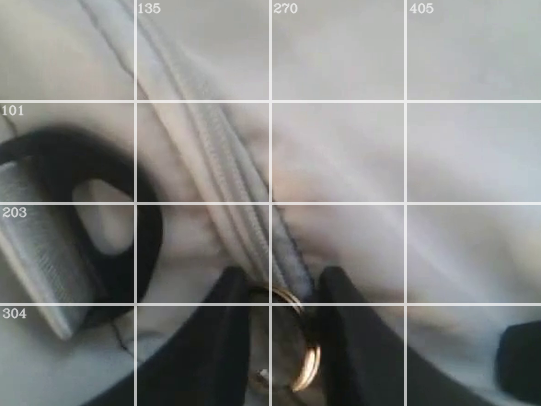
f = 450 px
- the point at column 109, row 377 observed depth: 12.7 centimetres
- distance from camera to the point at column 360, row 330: 8.6 centimetres
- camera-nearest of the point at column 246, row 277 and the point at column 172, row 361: the point at column 172, row 361
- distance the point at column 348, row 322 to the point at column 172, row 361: 3.3 centimetres
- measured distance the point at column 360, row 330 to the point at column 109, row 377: 7.7 centimetres
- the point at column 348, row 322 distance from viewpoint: 8.8 centimetres
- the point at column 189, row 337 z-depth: 8.4 centimetres
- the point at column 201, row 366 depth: 7.5 centimetres
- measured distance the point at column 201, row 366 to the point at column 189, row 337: 1.0 centimetres
